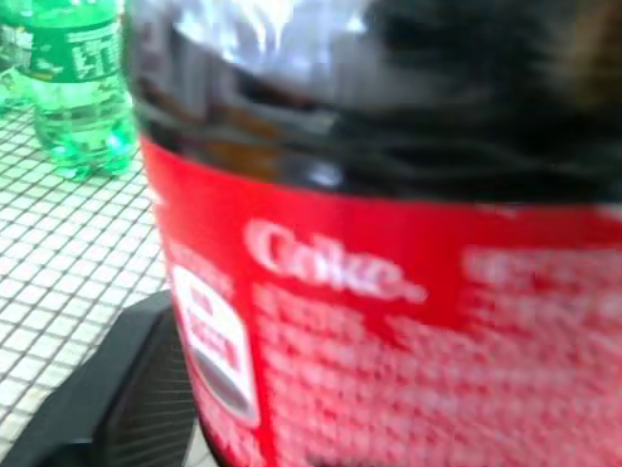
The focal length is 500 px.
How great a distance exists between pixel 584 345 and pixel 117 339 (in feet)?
0.197

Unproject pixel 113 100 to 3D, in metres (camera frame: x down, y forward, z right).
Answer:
(-0.081, 0.306, -0.119)

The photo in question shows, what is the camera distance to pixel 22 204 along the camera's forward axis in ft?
1.022

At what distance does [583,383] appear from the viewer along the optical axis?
47 millimetres

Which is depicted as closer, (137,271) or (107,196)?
(137,271)

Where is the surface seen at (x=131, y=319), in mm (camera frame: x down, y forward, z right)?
(13, 76, -27)

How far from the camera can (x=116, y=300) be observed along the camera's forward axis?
0.862 feet

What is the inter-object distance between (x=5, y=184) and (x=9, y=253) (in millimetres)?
67

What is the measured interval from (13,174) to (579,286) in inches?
14.38

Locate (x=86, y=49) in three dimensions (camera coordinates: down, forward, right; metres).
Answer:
(-0.099, 0.272, -0.121)

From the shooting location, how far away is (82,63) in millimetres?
276

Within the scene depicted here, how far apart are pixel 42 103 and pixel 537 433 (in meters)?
0.308

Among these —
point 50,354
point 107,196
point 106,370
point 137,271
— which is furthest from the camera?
point 107,196

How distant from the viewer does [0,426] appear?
0.677 feet

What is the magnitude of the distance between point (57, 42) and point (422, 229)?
0.281 meters

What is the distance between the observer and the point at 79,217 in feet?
1.009

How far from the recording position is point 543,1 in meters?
0.041

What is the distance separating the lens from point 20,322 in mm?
246

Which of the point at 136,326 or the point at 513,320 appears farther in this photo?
the point at 136,326

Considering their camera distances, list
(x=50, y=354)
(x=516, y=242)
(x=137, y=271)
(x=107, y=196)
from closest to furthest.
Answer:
(x=516, y=242) → (x=50, y=354) → (x=137, y=271) → (x=107, y=196)

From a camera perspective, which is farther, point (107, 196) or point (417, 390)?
point (107, 196)

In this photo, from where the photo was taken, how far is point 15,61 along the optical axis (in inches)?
10.72
